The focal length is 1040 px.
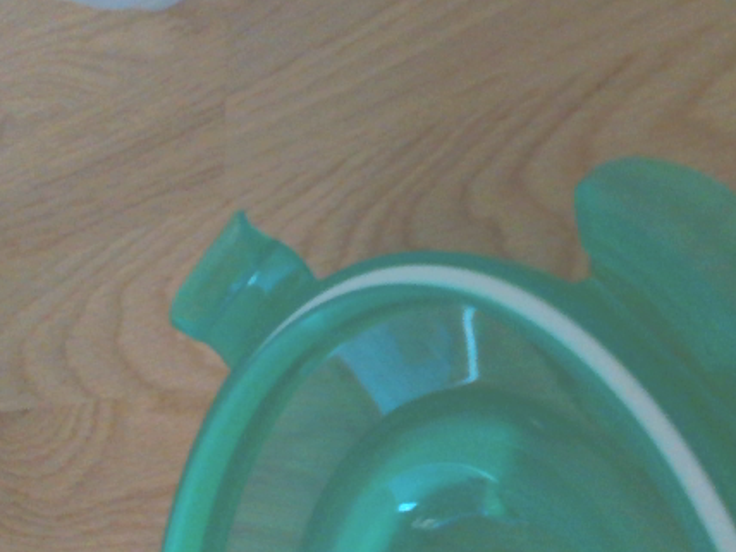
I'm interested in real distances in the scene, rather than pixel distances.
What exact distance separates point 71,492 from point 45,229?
8.7 centimetres

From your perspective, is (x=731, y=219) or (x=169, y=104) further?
(x=169, y=104)

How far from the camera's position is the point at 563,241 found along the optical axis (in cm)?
17.6

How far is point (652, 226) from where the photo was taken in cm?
16.0

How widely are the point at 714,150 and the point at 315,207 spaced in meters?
0.099

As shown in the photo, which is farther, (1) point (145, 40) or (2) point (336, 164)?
(1) point (145, 40)

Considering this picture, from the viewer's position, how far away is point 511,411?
17.3cm

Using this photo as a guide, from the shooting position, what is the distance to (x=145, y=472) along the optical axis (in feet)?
0.918

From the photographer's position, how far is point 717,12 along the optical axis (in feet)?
0.517

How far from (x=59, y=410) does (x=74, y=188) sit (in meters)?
0.069

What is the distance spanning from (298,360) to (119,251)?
11.5 centimetres

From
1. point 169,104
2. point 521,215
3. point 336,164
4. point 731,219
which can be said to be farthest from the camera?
point 169,104

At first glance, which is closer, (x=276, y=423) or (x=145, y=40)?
(x=276, y=423)

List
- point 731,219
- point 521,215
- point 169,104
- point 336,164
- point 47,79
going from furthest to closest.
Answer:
1. point 47,79
2. point 169,104
3. point 336,164
4. point 521,215
5. point 731,219

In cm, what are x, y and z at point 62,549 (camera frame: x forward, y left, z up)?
(31.3, 9.0, -8.1)

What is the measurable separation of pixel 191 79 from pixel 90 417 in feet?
0.338

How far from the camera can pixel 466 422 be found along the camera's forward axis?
7.10 inches

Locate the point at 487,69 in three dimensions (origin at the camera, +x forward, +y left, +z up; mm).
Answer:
(194, -22, 39)

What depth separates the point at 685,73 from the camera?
0.528 ft

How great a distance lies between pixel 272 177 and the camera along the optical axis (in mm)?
246

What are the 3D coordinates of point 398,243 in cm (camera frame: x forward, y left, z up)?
(20.9, -0.6, 0.7)

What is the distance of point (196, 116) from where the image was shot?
0.276 m
